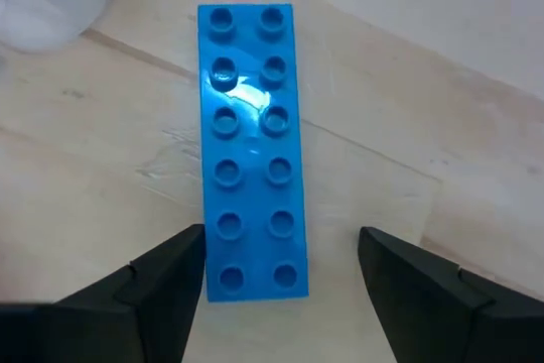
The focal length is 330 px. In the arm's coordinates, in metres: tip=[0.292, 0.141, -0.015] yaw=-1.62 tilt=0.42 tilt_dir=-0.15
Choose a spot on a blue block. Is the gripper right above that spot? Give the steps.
Blue block: at (251, 160)
Where the gripper would land: (284, 239)
Offset right in the picture: about -0.012 m
Offset up in the picture: about 0.024 m
Picture right, in the arm's axes = (cos(yaw), sin(yaw)) = (cos(-1.62), sin(-1.62)) = (-0.049, -0.999)
Picture up, in the arm's axes = (-sin(yaw), cos(yaw)) = (0.999, -0.049)
Move = offset right * picture right + offset up * picture up = -0.012 * (-0.049, -0.999) + 0.024 * (0.999, -0.049) = (0.025, 0.011) m
New position = tip + move = (0.292, 0.141) + (0.025, 0.011) = (0.317, 0.152) m
Length of the move = sqrt(0.025^2 + 0.011^2) = 0.027 m
Lined up (within 0.02 m)? 0.027 >= 0.02, so no
